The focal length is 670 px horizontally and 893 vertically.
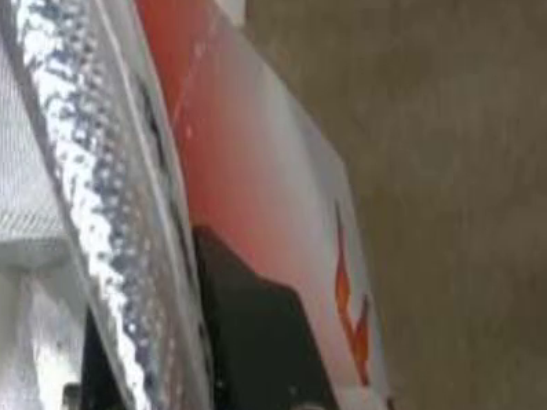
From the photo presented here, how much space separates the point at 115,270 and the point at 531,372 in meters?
0.88

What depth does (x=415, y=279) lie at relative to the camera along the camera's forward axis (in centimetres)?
95.2

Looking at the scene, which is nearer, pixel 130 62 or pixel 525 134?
pixel 130 62

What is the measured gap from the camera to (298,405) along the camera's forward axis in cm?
10.4

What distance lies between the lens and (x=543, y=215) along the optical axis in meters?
1.00

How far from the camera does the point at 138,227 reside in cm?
9.0

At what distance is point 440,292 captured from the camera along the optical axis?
943mm

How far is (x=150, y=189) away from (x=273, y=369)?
0.03m

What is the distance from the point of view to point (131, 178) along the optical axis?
0.295 ft

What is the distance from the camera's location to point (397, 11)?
120.2cm

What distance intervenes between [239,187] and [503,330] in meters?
0.81

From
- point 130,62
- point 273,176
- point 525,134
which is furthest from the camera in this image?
point 525,134

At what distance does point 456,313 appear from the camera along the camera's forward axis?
92.7 cm

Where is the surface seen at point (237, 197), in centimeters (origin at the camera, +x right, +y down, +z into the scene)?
(-1.0, -0.1, 16.8)

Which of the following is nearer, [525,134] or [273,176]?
[273,176]

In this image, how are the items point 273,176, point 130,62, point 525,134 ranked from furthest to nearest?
1. point 525,134
2. point 273,176
3. point 130,62

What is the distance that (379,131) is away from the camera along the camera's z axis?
1.08 meters

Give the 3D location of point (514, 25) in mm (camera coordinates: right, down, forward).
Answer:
(372, -214, 1180)

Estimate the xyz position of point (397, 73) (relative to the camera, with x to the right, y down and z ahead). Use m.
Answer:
(0.187, -0.156, 1.133)

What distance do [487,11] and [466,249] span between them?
1.208ft

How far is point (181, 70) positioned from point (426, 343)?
79.4 centimetres
